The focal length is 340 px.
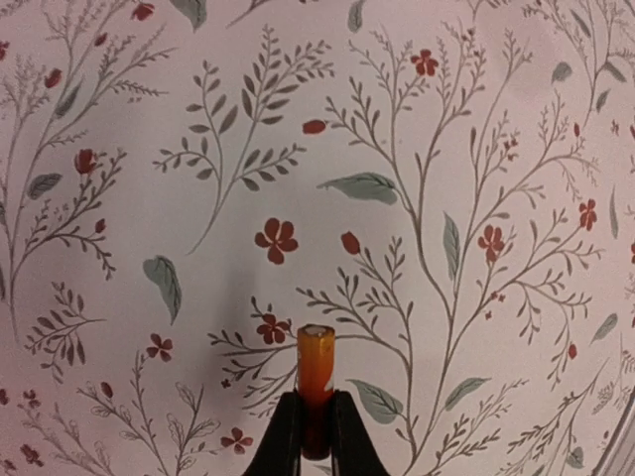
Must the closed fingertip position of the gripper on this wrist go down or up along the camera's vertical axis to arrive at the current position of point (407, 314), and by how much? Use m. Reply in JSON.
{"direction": "up", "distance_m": 0.018}

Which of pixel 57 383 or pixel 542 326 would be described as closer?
pixel 57 383

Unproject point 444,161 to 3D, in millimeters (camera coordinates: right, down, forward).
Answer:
(57, -31, 138)

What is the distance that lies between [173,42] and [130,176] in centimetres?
6.4

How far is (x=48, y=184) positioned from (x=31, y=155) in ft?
0.07

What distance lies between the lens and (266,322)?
13.2cm

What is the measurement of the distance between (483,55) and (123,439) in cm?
26.1

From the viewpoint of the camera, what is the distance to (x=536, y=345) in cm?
14.3

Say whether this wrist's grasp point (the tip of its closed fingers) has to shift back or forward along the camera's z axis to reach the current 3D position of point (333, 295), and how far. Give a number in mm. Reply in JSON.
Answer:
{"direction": "forward", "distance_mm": 41}

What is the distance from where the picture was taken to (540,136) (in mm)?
143

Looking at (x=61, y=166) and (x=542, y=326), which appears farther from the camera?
(x=542, y=326)

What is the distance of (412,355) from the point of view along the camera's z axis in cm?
13.7

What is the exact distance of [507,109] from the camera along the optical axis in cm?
14.1

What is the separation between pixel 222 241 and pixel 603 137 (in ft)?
0.73

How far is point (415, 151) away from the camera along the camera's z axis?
13.7cm

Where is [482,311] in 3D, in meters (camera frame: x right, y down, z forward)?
(0.077, 0.036, 0.140)

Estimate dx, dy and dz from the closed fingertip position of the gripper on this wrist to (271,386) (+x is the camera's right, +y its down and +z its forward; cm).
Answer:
(-1.9, 1.2, 3.9)

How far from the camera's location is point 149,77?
0.415ft

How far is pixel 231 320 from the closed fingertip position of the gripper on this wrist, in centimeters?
5.3

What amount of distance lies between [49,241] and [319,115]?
0.14 meters

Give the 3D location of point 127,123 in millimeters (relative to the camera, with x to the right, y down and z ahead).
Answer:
(-81, -47, 126)

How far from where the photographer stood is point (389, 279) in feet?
0.45

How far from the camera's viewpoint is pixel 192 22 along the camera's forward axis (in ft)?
0.42

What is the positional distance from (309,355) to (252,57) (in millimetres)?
120
